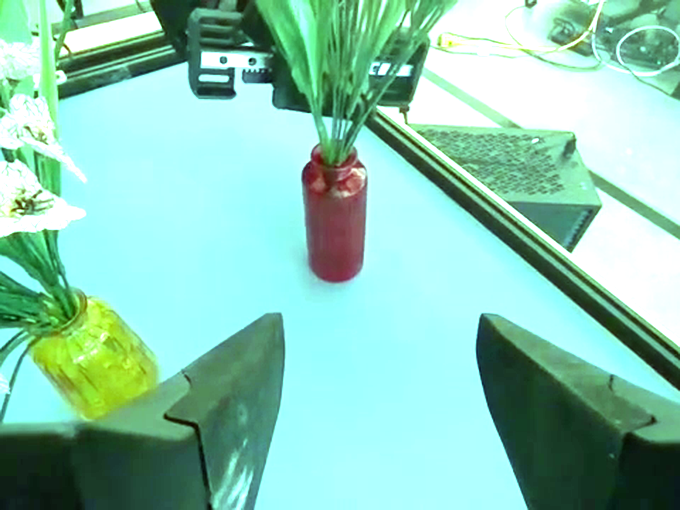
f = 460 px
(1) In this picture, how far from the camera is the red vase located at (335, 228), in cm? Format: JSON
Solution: {"value_cm": 36.7}
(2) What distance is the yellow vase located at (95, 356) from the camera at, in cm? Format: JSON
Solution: {"value_cm": 29.7}
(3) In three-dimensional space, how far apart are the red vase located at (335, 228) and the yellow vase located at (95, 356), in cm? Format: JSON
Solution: {"value_cm": 19.1}
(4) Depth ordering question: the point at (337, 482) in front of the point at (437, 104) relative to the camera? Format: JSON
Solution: {"value": true}
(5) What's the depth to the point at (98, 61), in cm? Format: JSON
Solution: {"value_cm": 65.2}
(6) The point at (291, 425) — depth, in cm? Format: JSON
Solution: {"value_cm": 34.4}
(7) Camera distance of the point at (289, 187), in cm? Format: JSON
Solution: {"value_cm": 51.2}
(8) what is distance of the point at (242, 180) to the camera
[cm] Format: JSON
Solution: {"value_cm": 51.6}
